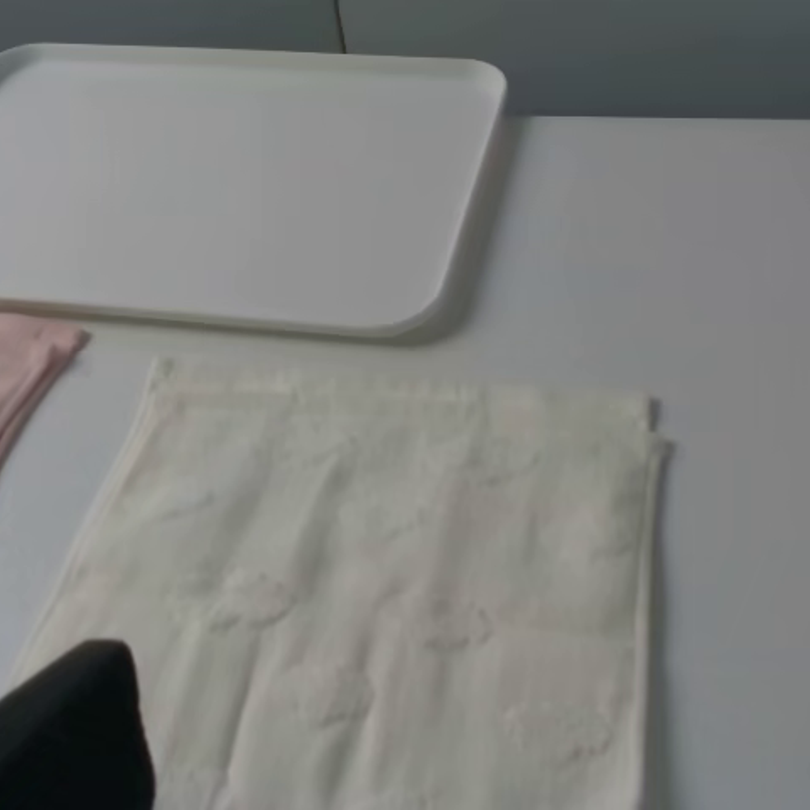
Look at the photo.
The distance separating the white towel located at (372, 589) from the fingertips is 12 in.
